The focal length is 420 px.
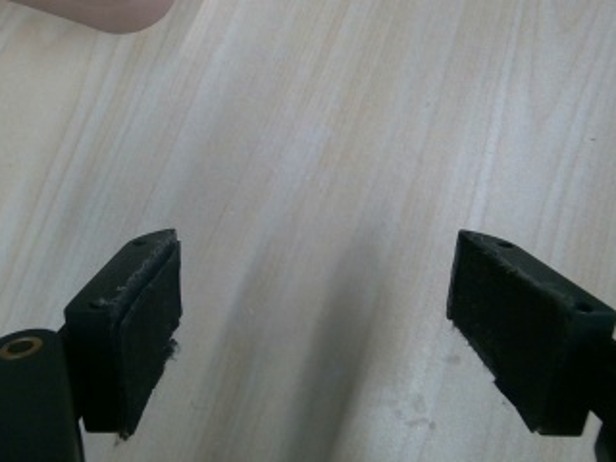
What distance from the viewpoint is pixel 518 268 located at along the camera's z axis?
8.0 centimetres

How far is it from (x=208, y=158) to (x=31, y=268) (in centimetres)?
6.9

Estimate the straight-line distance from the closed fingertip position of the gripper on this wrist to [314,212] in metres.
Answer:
0.032

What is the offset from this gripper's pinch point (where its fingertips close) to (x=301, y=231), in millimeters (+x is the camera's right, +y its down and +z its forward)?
(-5, -6, 28)

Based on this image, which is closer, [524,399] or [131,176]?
[524,399]

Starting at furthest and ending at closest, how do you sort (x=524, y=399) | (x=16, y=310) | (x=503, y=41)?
1. (x=503, y=41)
2. (x=16, y=310)
3. (x=524, y=399)

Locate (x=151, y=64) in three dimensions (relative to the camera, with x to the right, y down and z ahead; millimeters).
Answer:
(-57, -61, 147)

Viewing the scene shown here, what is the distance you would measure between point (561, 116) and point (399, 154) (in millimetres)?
61

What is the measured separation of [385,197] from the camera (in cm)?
14.5

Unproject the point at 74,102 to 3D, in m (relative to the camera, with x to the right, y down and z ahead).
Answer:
(-0.084, -0.046, 0.142)

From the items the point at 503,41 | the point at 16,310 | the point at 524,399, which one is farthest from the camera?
the point at 503,41

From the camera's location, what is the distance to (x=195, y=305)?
0.439 feet

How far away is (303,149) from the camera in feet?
0.478

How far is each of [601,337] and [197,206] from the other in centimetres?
11.2

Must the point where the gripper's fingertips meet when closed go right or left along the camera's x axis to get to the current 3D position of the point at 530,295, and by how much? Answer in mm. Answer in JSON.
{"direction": "right", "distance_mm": 37}

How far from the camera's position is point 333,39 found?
154 mm

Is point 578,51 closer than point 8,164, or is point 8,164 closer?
point 8,164

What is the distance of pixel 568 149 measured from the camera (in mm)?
153

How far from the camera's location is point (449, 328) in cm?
13.9

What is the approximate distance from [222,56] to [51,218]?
83mm

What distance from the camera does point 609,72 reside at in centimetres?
16.0

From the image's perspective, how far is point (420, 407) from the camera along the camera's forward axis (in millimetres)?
134

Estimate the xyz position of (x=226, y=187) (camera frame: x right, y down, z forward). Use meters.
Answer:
(-0.028, -0.015, 0.141)

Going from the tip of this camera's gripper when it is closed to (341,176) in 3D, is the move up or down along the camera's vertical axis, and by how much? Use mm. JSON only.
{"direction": "up", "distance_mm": 25}

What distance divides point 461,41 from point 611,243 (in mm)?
88

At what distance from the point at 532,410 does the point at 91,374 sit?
7.5 centimetres

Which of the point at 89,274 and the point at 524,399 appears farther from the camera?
the point at 89,274
